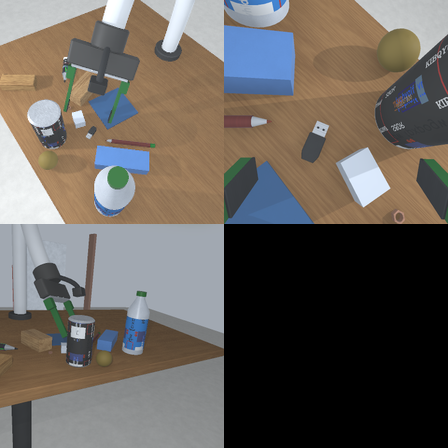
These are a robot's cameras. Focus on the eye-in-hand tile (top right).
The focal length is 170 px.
What's the straight distance from the can at (442,91) over to the ball at (398,50)? -> The distance is about 83 millimetres.
Can you tell me whether the block at (362,176) or the can at (442,91) is closer to the camera? -> It looks like the can is nearer.
Distance from the plug at (314,142) to the nut at (401,218)? -> My estimate is 100 millimetres.
Estimate the camera's range to the ball at (398,50). -> Close to 154 millimetres.
Let me know the depth of the nut at (401,218). -> Roughly 145 millimetres.
Give the depth of the plug at (314,142) relative to the camera. -> I'd say 146 millimetres.
What distance separates the point at (287,100) from the camera? -> Estimated at 160 millimetres.
